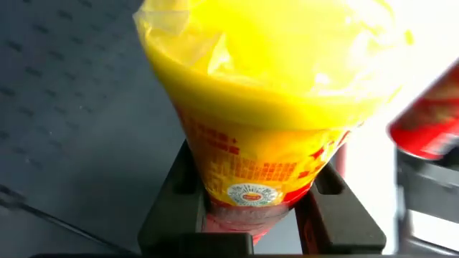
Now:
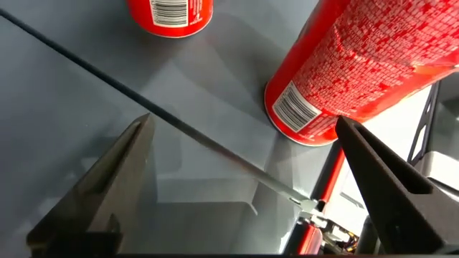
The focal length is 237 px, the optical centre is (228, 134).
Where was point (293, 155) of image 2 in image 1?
out of view
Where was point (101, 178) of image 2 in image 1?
on the gripper
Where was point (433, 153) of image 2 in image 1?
[412, 212]
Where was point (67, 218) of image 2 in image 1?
on the gripper
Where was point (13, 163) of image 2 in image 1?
out of view
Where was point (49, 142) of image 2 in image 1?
out of view
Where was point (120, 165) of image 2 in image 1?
on the gripper
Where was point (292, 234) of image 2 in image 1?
out of view
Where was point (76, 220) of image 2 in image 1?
on the gripper
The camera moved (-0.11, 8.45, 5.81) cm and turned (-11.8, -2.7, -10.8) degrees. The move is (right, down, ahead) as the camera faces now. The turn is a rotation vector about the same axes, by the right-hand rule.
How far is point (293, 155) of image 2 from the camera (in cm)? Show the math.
Same point in image 1: out of view, so can't triangulate
Estimated depth ≈ 16.5 cm
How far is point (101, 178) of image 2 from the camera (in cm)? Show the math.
Same point in image 1: it moves with the camera, so can't triangulate
Estimated depth ≈ 8.4 cm
